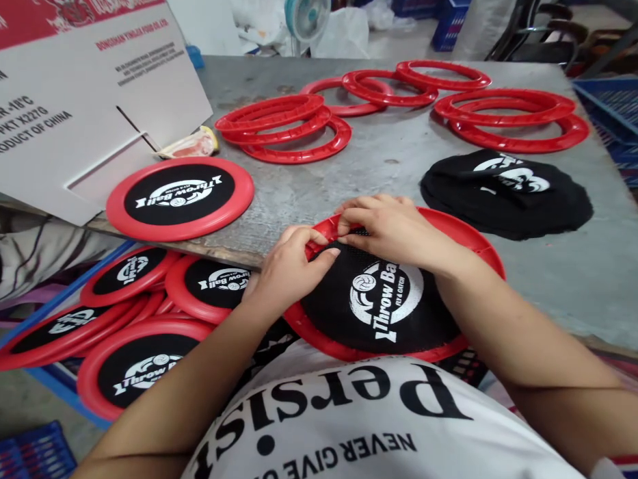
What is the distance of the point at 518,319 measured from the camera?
8.25 inches

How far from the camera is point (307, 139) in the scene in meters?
0.57

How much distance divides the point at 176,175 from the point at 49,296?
29.26 inches

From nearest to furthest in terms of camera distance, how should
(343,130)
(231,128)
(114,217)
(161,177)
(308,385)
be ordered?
1. (308,385)
2. (114,217)
3. (161,177)
4. (231,128)
5. (343,130)

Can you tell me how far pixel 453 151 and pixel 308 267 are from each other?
55.4cm

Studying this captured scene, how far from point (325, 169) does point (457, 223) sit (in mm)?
331

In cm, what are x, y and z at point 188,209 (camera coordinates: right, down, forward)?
(-26.0, -7.7, 40.5)

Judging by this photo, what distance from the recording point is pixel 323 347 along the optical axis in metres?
0.32

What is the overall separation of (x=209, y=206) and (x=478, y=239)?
44.3 cm

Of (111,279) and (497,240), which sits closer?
(497,240)

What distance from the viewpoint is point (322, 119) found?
0.54 m

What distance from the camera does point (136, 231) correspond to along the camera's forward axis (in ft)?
1.26

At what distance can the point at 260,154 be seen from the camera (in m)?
0.51

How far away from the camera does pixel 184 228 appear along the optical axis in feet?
1.28

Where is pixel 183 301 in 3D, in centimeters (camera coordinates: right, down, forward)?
(-31.1, 18.7, 46.7)

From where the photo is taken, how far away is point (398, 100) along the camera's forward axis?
2.114ft

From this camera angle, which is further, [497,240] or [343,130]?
[343,130]

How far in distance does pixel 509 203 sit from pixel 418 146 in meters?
0.28

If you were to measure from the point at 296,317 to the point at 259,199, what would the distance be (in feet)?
1.03

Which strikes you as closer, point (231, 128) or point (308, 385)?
point (308, 385)

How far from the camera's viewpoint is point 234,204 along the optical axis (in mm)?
419

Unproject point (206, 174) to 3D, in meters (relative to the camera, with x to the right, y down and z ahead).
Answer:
(-0.250, -0.188, 0.457)

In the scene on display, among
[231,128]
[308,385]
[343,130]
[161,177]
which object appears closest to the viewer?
[308,385]
